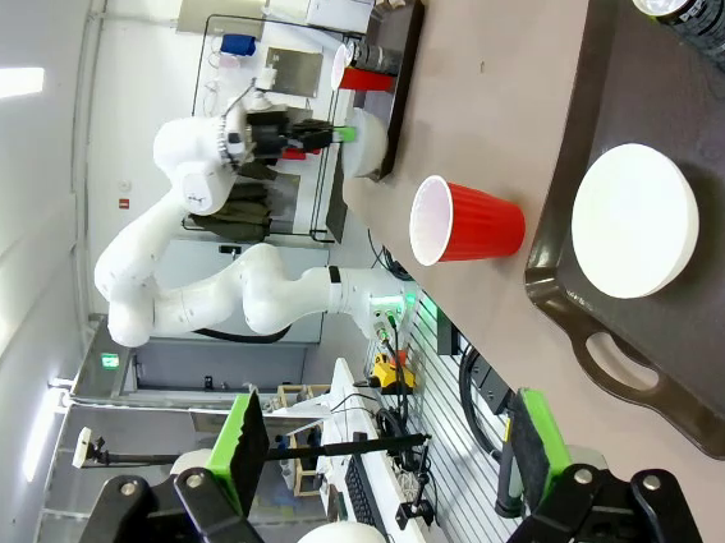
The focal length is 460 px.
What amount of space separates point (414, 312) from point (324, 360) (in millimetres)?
3761

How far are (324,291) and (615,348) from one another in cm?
78.2

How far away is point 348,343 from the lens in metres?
4.057

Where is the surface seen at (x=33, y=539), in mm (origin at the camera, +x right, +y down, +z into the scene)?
(-2212, 1788, 2137)

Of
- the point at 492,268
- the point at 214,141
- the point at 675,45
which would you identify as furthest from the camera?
the point at 214,141

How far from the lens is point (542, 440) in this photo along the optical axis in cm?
10.5

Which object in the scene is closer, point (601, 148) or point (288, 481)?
point (601, 148)

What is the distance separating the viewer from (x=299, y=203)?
4.846m

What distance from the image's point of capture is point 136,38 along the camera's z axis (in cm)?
361.1

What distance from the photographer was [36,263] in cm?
284.7

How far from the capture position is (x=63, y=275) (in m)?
3.526

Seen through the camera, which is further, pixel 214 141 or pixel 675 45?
pixel 214 141

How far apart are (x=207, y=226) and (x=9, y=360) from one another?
2.269 meters

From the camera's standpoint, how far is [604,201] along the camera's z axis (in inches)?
12.60

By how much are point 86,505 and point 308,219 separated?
352.6 cm

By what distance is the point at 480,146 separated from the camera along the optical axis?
59.6 cm

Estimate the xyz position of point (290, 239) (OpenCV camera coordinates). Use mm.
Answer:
(-762, -339, 4873)

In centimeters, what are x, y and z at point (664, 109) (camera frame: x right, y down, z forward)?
(24.9, -13.5, 30.9)

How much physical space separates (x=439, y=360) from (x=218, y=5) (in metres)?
4.156

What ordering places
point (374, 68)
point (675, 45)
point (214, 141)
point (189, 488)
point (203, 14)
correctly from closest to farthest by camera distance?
1. point (189, 488)
2. point (675, 45)
3. point (214, 141)
4. point (374, 68)
5. point (203, 14)

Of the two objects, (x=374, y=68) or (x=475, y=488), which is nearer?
(x=475, y=488)

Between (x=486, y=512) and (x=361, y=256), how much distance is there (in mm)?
3331

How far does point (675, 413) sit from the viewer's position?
0.274 m
